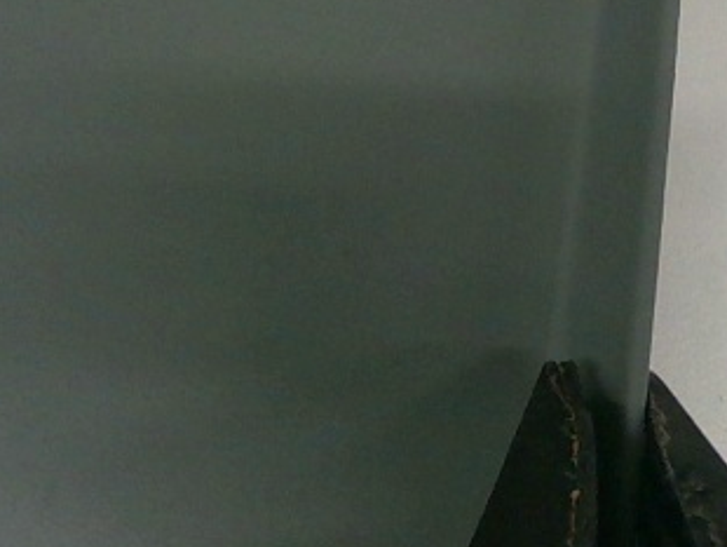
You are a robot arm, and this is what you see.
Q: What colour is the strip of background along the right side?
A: Pale grey or off-white
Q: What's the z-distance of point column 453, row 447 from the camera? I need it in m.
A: 0.109 m
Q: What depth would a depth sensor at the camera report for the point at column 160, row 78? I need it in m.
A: 0.124 m
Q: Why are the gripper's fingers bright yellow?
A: They aren't yellow; they're dark, nearly black.
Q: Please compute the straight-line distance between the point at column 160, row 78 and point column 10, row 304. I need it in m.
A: 0.033 m
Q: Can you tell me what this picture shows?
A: A close-up of a large, smooth grey-green surface with a raised edge, with two dark, worn gripper fingers on either side of that edge and a pale area at the right.
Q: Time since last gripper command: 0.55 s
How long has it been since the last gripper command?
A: 0.55 s
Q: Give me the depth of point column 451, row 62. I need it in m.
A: 0.119 m
